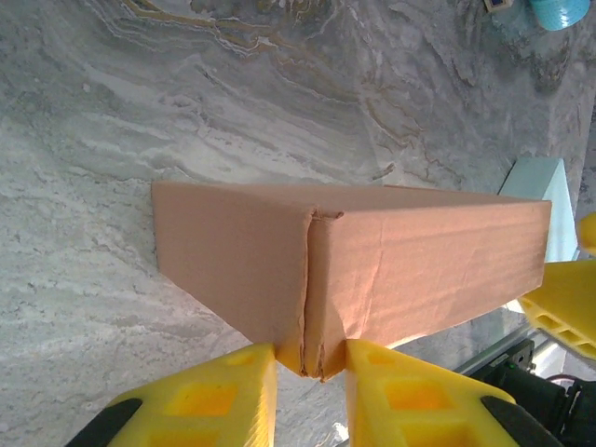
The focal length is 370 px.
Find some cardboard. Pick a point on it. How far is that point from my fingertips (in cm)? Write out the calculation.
Where the fingertips would meet: pixel (307, 361), depth ~ 9.3 cm
Cardboard: pixel (309, 267), depth ~ 8.5 cm
Forward = object depth - fingertip depth = 8.5 - 9.3 = -0.8 cm
Right of the fingertips ~ 0.0 cm
Down from the fingertips ~ -2.5 cm
Total distance = sqrt(forward**2 + right**2 + down**2) = sqrt((-0.8)**2 + 0.0**2 + (-2.5)**2) = 2.6 cm
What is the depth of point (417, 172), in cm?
27.3
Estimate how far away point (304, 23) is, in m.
0.19
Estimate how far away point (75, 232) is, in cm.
13.8
